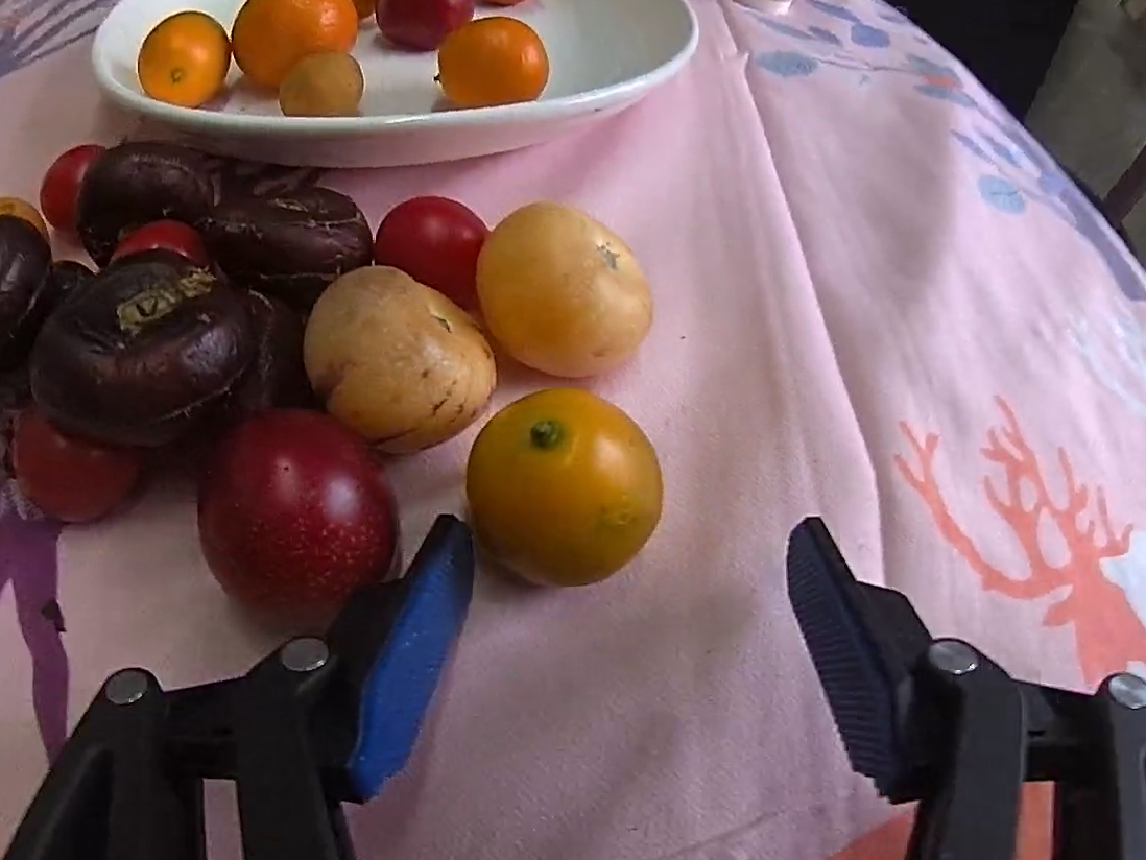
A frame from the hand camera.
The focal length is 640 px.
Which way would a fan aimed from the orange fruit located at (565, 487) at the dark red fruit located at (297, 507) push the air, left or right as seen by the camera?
left
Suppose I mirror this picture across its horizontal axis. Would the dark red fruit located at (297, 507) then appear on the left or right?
left
